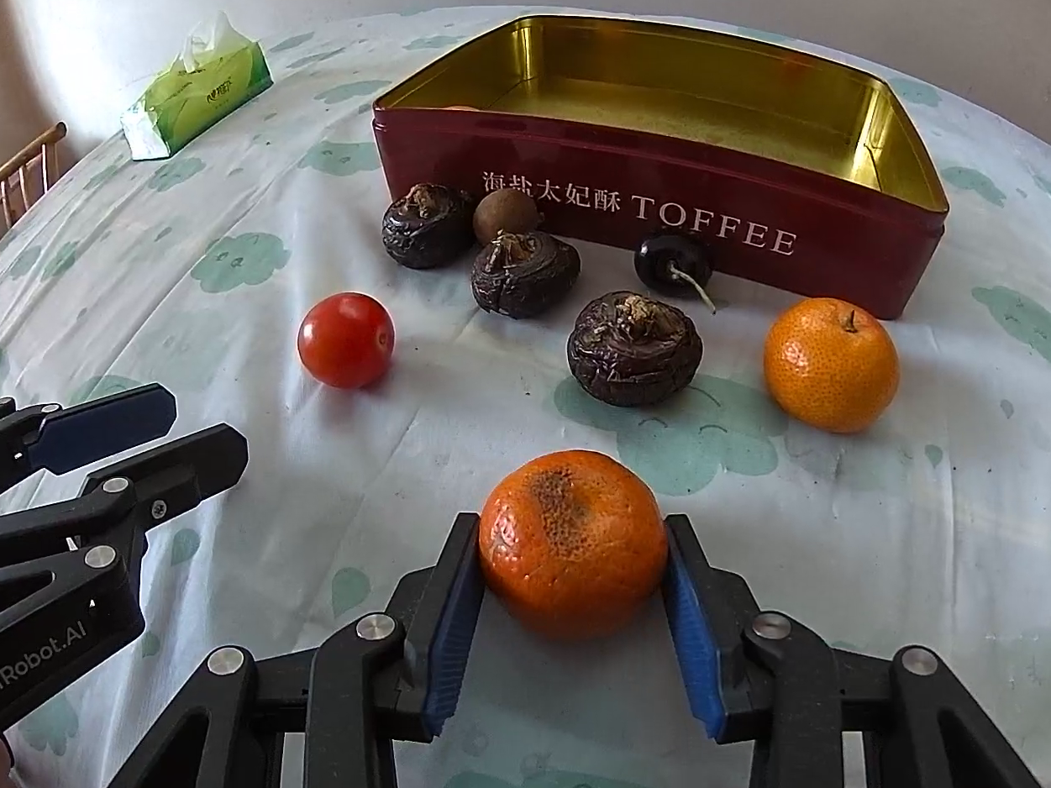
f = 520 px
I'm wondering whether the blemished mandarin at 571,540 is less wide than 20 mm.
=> no
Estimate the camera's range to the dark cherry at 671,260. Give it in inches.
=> About 6.6 in from the camera.
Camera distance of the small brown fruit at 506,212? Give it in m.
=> Around 0.181 m.
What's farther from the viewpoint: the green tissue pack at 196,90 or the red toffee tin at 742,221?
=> The farther one is the green tissue pack.
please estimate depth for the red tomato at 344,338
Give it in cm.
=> It's about 14.3 cm away.
